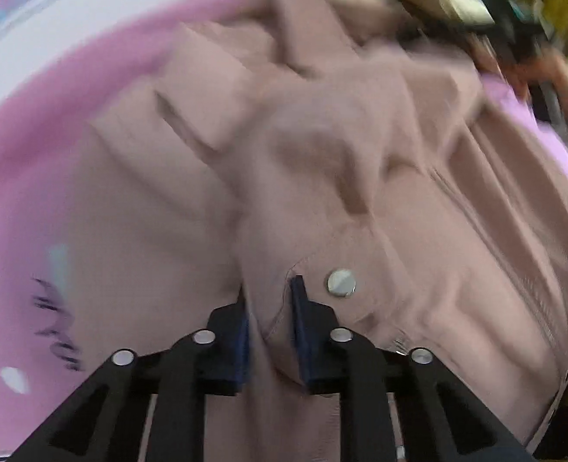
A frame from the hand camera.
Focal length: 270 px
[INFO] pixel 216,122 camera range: 15.8 cm
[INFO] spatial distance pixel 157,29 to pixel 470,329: 38.9 cm
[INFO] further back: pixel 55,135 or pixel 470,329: pixel 55,135
